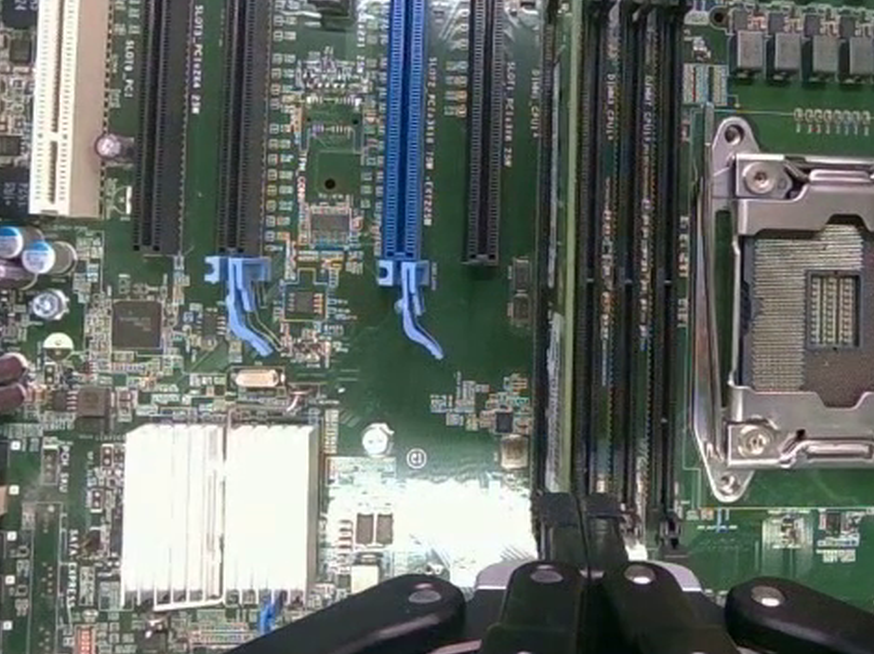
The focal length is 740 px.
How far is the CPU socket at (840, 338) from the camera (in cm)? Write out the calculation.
Physical span ≈ 8.4 cm
Edge pixels: (840, 156), (840, 467)
Span in the image = 467 - 156 = 311 px
Distance = focal length * physical span / span in the image = 740 * 8.4 / 311 = 20.0 cm
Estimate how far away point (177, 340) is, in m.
0.188
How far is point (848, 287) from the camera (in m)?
0.200
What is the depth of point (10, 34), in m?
0.186
